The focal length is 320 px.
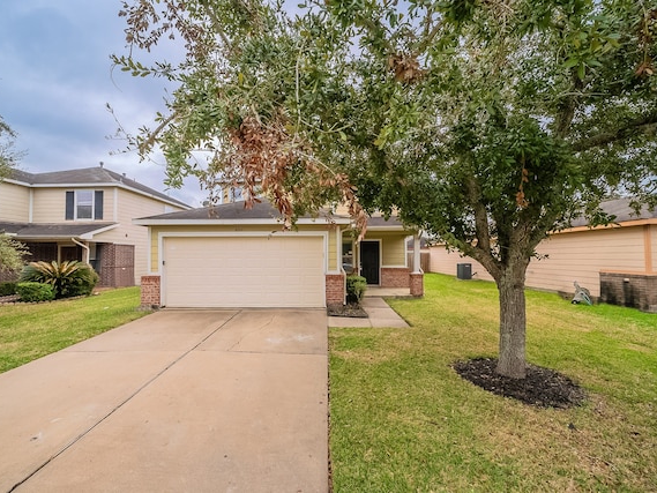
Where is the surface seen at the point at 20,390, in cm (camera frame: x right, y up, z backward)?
(-383, -179, -384)

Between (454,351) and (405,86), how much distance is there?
439cm

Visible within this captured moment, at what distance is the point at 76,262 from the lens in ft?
40.2

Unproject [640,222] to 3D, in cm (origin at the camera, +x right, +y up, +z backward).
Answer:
(869, 68, -932)

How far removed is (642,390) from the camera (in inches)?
165

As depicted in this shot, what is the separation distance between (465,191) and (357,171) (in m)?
1.47

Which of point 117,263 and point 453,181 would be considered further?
point 117,263

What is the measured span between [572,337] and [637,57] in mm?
5314

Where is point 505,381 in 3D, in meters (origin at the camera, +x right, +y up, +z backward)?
(2.34, -1.79, -4.36)

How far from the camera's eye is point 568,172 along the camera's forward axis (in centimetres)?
304

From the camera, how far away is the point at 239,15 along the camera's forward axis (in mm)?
3438

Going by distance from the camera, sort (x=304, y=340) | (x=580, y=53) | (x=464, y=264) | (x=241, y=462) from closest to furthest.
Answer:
(x=580, y=53), (x=241, y=462), (x=304, y=340), (x=464, y=264)

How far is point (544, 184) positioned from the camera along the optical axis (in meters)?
3.39

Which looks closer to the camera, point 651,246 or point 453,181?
point 453,181

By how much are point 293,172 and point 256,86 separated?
1180 millimetres

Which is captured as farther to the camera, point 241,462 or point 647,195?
point 647,195

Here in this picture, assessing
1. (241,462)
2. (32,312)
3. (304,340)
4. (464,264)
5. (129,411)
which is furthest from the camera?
(464,264)

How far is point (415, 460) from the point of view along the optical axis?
8.94ft

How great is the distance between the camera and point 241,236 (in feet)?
29.6

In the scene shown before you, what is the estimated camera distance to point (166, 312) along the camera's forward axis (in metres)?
8.49

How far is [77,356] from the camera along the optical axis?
5061mm

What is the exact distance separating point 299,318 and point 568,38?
694cm

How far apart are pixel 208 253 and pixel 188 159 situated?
244 inches
